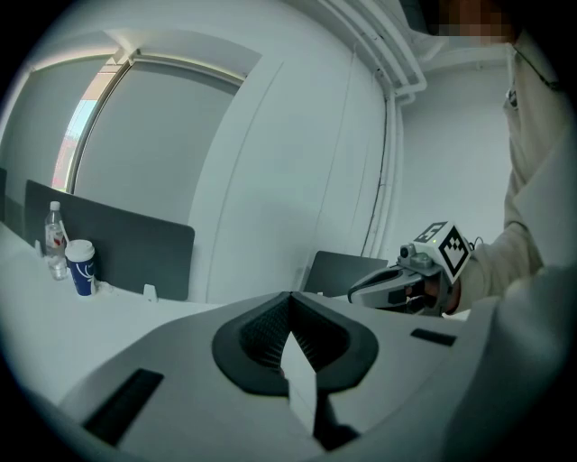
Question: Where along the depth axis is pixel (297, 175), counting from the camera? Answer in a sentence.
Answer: Pixel (297, 175) sits 56.9 cm from the camera.

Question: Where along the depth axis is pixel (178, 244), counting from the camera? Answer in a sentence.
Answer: Pixel (178, 244) sits 29.8 cm from the camera.

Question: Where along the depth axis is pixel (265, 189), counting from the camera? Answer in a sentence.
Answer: Pixel (265, 189) sits 50.4 cm from the camera.

